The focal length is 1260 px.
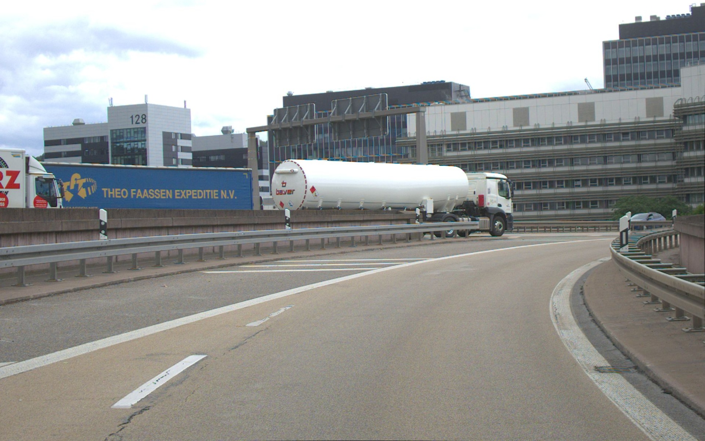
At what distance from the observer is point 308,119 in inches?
3078

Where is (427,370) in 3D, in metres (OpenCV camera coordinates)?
(0.71, 1.41, 11.61)

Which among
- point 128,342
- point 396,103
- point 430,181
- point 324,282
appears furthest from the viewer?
point 396,103

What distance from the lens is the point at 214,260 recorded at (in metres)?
29.3

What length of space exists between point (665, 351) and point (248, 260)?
18331mm

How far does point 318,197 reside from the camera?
52.1 m

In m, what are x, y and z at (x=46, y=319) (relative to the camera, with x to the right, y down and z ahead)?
(-3.79, 1.29, 15.71)

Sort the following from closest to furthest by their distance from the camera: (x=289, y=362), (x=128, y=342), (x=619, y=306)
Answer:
(x=289, y=362) → (x=128, y=342) → (x=619, y=306)

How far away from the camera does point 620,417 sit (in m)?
9.19

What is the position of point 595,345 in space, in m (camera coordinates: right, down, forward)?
(2.70, 1.41, 13.83)

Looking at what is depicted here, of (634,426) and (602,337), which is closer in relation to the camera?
(634,426)

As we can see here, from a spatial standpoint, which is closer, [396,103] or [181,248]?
[181,248]

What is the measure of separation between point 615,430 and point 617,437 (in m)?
0.21

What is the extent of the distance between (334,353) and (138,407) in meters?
3.72

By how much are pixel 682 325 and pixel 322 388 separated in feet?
19.6

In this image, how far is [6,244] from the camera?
2159cm

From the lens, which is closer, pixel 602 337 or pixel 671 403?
pixel 671 403

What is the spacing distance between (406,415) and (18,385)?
3303 mm

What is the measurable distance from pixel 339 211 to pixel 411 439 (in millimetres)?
38215

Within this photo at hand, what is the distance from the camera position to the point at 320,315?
17.0 m

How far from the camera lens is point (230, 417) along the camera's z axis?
8.96 meters

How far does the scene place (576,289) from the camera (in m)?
22.9

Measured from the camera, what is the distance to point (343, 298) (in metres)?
19.9
